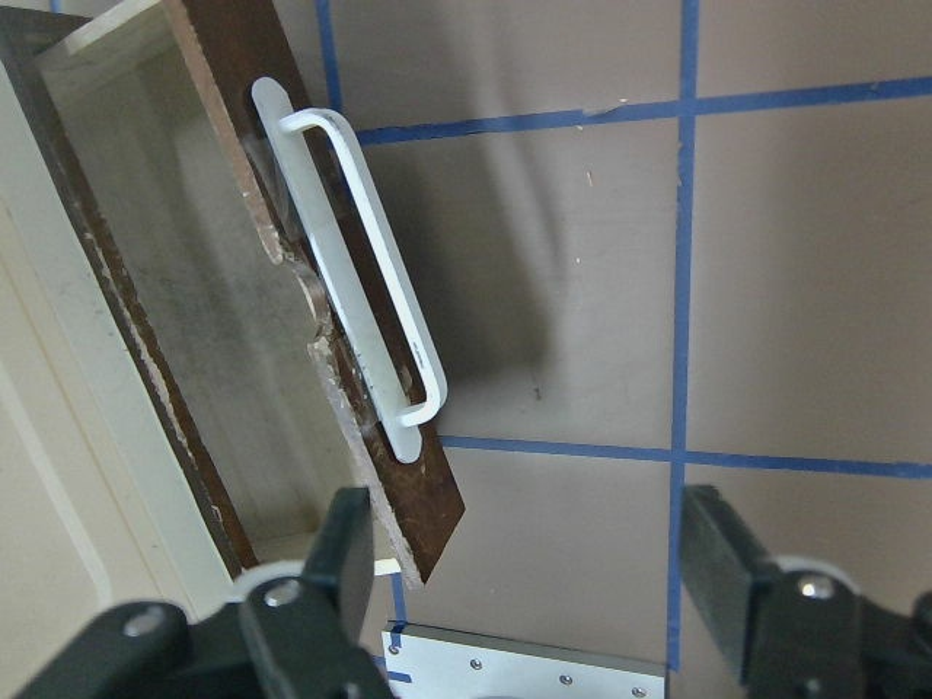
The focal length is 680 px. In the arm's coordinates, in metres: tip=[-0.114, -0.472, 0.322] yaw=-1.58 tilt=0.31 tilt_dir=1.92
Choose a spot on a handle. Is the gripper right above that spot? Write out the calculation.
Handle: at (283, 123)
Where the gripper would land: (644, 260)
Offset right in the picture ≈ -0.156 m
Offset up in the picture ≈ 0.090 m
Picture right, in the arm's axes = (cos(yaw), sin(yaw)) = (cos(-1.58), sin(-1.58)) = (-0.009, -1.000)
Picture up, in the arm's axes = (-sin(yaw), cos(yaw)) = (1.000, -0.009)
Move = offset right × picture right + offset up × picture up = -0.156 × (-0.009, -1.000) + 0.090 × (1.000, -0.009) = (0.091, 0.155) m
Goal = tip + move = (-0.114, -0.472) + (0.091, 0.155) = (-0.023, -0.317) m
Distance to move = √(0.091² + 0.155²) = 0.180 m
Lined up (within 0.02 m)? 0.180 ≥ 0.02, so no
